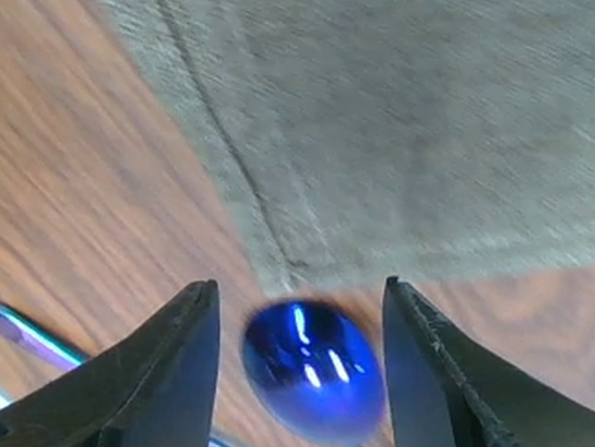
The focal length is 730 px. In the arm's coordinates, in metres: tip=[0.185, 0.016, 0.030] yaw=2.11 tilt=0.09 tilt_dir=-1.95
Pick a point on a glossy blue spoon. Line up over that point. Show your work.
Glossy blue spoon: pixel (316, 366)
Where the gripper would land: (305, 202)
Gap right in the image ≈ 0.004 m
Gap up in the image ≈ -0.054 m
Image right, in the arm's axes = (cos(yaw), sin(yaw)) = (cos(2.11), sin(2.11)) = (-0.513, 0.858)
Image up, in the arm's axes = (-sin(yaw), cos(yaw)) = (-0.858, -0.513)
Move = gap right * image right + gap up * image up = 0.004 * (-0.513, 0.858) + (-0.054) * (-0.858, -0.513) = (0.044, 0.031) m
Goal = tip + move = (0.185, 0.016) + (0.044, 0.031) = (0.229, 0.047) m
Length of the move = sqrt(0.044^2 + 0.031^2) = 0.054 m
Lined up before the move (within 0.02 m)? 0.054 >= 0.02, so no
